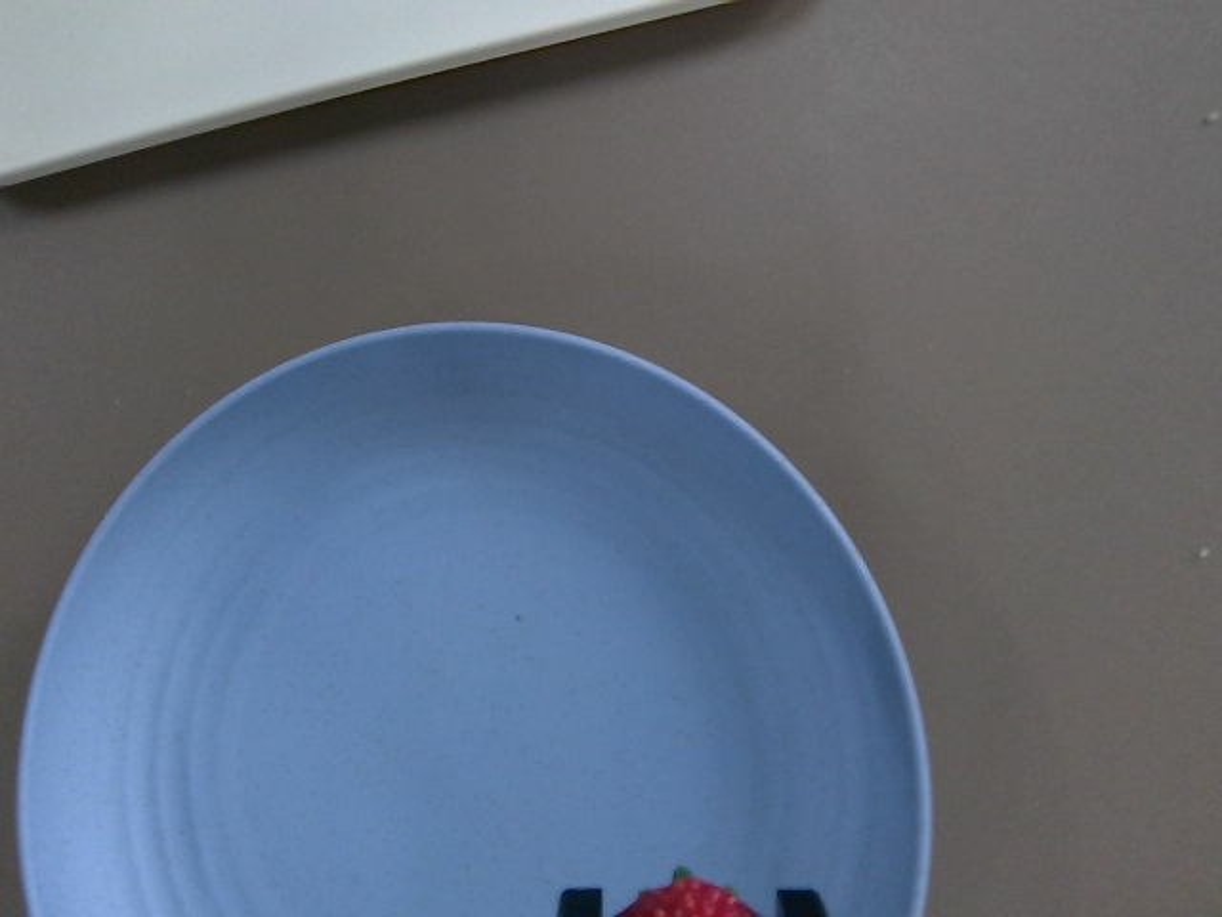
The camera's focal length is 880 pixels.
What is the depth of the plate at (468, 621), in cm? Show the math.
True size ≈ 20.9 cm
Opposite edges: (54, 619), (888, 619)
Apparent size = 888 − 54 = 834 px
Distance = focal length × true size / apparent size = 880 × 20.9 / 834 = 22.1 cm
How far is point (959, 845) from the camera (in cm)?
22.0
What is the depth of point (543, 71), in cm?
26.6
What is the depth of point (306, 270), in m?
0.27
